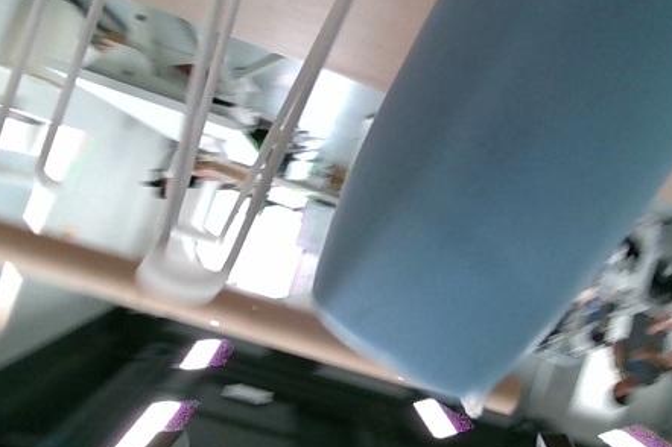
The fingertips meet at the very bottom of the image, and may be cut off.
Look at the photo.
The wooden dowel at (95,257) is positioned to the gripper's left.
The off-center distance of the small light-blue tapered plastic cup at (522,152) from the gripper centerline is 3.6 centimeters to the right.
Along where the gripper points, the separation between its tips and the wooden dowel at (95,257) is 1.7 centimeters.
